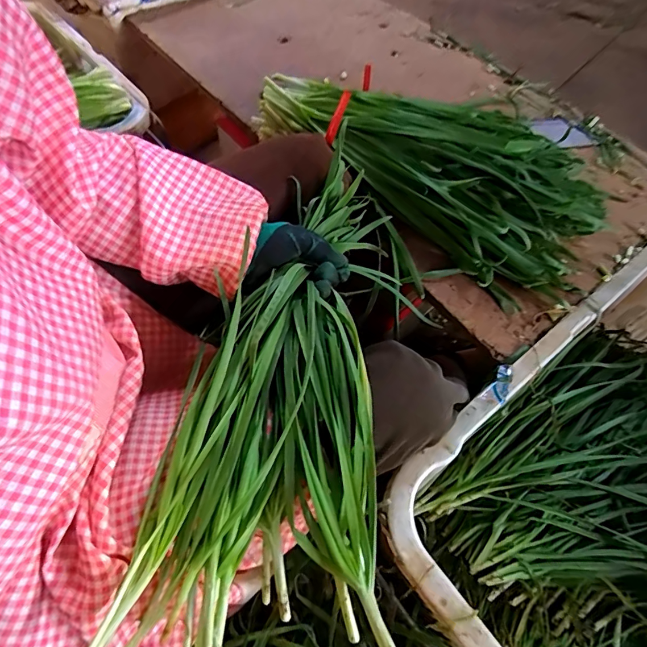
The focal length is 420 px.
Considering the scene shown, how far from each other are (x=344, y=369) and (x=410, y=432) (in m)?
0.077

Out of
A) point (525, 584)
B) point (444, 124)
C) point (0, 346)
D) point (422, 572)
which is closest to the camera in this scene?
point (0, 346)

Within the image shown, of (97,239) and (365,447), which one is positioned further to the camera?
(97,239)

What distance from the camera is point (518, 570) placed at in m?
0.458

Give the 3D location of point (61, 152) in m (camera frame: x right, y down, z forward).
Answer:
(-0.201, -0.131, 0.317)

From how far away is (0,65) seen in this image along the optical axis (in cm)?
23.9

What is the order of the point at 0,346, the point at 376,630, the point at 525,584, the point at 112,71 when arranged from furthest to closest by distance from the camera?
1. the point at 112,71
2. the point at 525,584
3. the point at 376,630
4. the point at 0,346

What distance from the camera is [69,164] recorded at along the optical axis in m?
0.318

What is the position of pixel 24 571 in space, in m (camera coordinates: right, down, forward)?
(-0.198, 0.165, 0.272)

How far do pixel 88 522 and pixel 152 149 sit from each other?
1.036ft

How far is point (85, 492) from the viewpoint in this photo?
0.981 ft

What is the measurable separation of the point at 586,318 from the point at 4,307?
559 mm

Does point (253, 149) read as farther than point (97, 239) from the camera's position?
Yes

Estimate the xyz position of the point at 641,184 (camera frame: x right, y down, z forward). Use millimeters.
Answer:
(499, -218, 659)

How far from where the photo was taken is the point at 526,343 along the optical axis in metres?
0.479

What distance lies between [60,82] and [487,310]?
460 millimetres

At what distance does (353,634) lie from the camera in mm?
301

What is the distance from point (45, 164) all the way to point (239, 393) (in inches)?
9.13

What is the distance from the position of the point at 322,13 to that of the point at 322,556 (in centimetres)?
98.0

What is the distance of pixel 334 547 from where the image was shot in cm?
29.4

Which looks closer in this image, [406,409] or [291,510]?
[291,510]

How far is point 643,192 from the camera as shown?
25.63 inches

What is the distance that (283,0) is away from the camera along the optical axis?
871 millimetres
